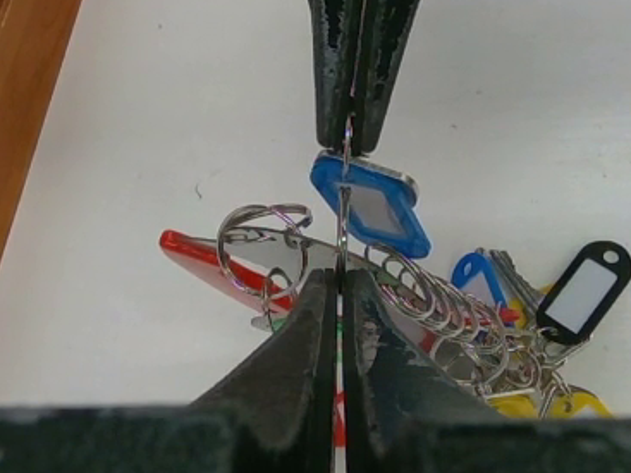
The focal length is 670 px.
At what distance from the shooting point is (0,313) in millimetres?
375

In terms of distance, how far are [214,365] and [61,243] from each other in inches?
4.93

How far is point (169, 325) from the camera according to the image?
0.33 meters

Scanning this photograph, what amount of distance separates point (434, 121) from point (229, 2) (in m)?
0.16

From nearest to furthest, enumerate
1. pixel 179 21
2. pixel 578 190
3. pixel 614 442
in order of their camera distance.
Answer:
pixel 614 442, pixel 578 190, pixel 179 21

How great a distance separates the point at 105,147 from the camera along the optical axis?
15.40 inches

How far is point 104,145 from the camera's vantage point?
39.2 centimetres

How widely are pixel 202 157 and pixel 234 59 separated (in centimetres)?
6.2

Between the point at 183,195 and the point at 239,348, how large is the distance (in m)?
0.09

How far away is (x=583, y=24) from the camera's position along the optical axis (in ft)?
1.00

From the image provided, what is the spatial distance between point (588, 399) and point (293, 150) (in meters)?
0.18

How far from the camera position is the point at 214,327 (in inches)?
12.69

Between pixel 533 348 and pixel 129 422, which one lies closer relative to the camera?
pixel 129 422

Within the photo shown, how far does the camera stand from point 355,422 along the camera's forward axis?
0.07m

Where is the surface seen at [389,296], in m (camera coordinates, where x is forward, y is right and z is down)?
(0.155, 0.017, 0.014)

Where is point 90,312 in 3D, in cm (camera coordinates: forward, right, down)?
(35.3, -11.5, 3.8)

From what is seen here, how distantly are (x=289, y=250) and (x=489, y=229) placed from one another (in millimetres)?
156

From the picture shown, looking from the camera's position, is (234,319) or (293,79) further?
(293,79)

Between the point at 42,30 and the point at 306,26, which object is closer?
the point at 306,26

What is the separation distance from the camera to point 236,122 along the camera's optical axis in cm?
36.1

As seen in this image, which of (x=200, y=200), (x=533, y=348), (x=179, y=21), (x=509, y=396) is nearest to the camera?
(x=509, y=396)

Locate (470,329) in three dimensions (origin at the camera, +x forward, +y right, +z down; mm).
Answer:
(185, 43, 25)

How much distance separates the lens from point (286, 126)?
0.35m
